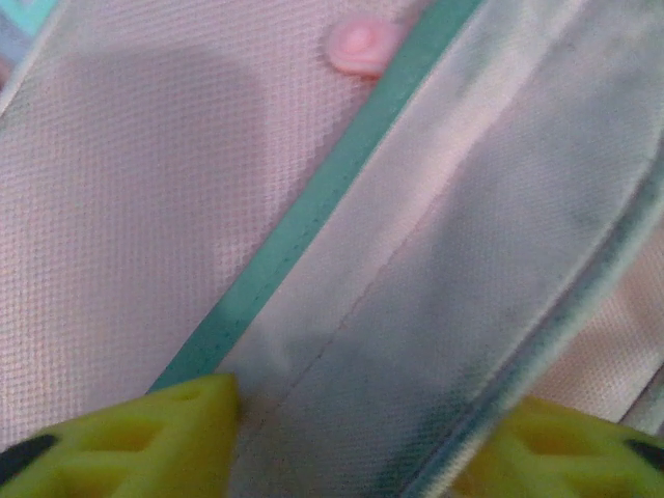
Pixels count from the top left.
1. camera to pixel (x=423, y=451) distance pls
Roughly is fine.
3 in
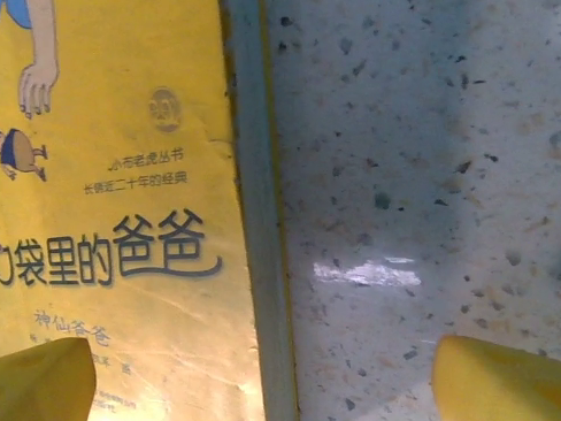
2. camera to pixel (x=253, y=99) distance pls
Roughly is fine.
4 in
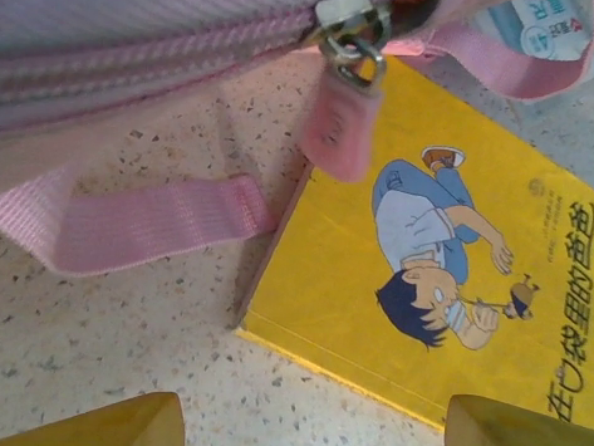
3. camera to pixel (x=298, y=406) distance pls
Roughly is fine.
7 in
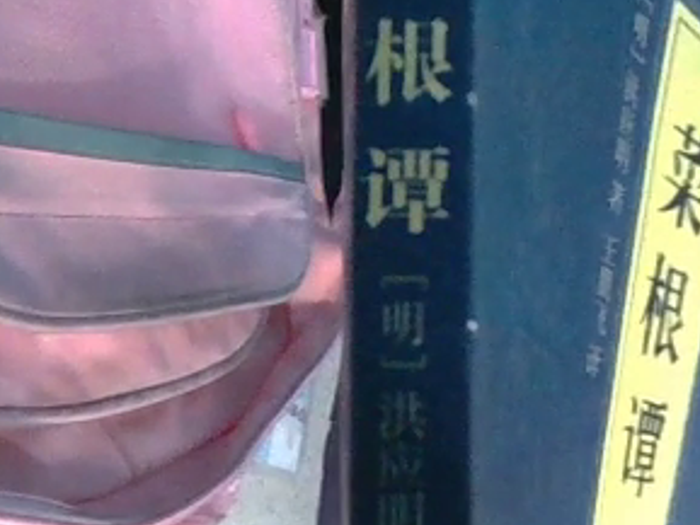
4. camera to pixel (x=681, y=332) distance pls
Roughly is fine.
6 in
